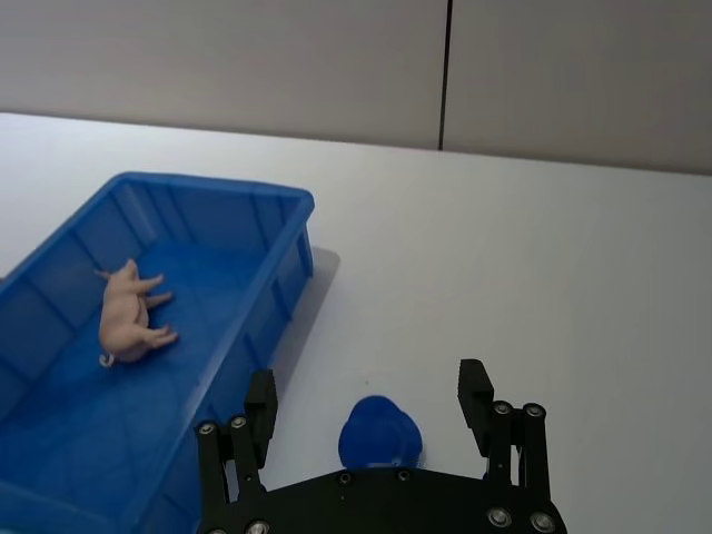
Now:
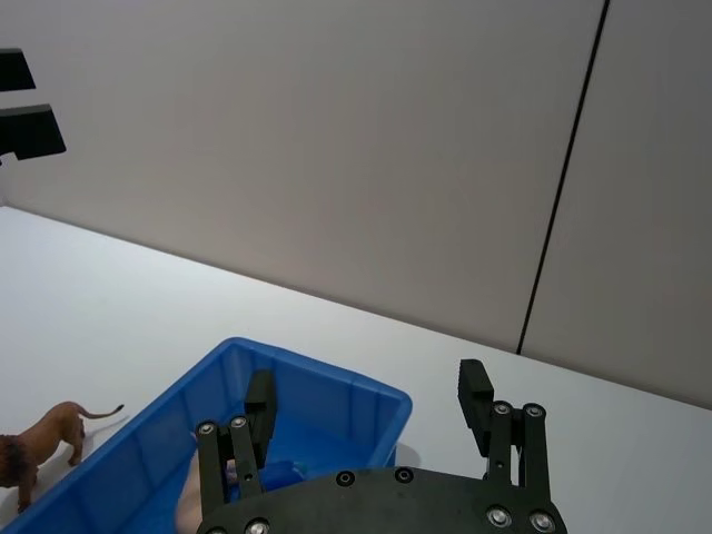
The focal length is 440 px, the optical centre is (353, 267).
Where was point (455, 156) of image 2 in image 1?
out of view
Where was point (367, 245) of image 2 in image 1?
[264, 57]
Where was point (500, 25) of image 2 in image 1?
out of view
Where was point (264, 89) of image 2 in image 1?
out of view
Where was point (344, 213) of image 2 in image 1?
[228, 21]
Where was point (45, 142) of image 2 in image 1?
out of view
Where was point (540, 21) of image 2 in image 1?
out of view
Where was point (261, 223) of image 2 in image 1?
[145, 55]
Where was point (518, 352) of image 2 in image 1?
[440, 147]
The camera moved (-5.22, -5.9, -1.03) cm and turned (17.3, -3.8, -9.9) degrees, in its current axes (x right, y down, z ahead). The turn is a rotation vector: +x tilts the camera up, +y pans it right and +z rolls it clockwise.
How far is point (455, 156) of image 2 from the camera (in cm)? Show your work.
Same point in image 1: out of view, so can't triangulate
Estimated depth ≈ 43.5 cm
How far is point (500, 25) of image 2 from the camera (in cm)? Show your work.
Same point in image 1: out of view, so can't triangulate
Estimated depth ≈ 37.3 cm
